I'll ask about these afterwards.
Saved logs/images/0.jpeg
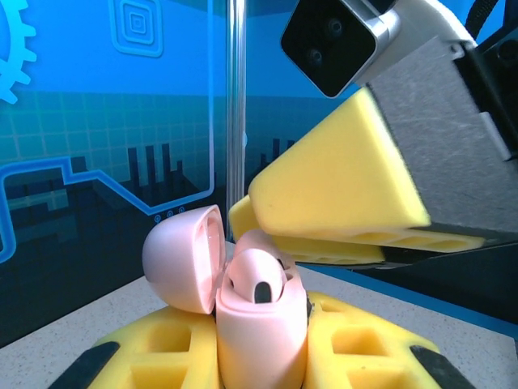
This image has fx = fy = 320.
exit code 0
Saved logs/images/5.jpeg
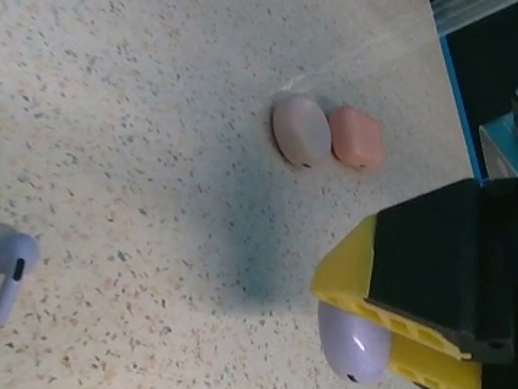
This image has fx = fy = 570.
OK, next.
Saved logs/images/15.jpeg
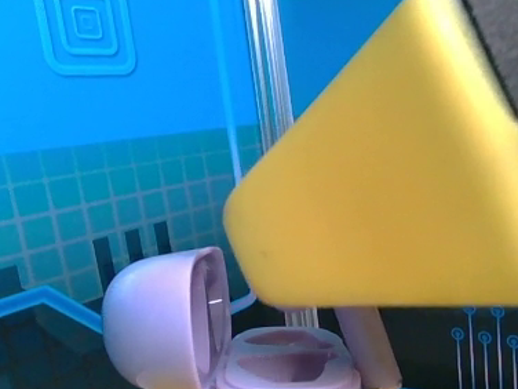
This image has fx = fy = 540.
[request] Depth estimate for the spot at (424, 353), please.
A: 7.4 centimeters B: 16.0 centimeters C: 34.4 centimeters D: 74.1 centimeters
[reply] D: 74.1 centimeters
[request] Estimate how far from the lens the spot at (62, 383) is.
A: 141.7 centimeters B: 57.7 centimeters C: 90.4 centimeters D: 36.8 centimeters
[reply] B: 57.7 centimeters
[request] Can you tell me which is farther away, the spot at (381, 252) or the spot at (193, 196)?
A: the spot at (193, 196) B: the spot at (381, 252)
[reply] A: the spot at (193, 196)
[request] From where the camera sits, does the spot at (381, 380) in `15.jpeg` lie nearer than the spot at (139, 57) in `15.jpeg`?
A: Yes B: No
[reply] A: Yes
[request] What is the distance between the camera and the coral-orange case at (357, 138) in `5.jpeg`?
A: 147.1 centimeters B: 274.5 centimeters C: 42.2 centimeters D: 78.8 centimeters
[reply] C: 42.2 centimeters
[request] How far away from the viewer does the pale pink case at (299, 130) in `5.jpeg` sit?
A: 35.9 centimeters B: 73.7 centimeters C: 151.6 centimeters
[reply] A: 35.9 centimeters
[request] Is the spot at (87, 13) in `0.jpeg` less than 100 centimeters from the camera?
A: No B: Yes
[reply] B: Yes
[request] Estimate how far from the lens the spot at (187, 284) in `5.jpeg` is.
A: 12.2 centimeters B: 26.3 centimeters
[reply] B: 26.3 centimeters
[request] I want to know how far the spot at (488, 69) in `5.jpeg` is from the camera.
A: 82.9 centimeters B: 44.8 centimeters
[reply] A: 82.9 centimeters
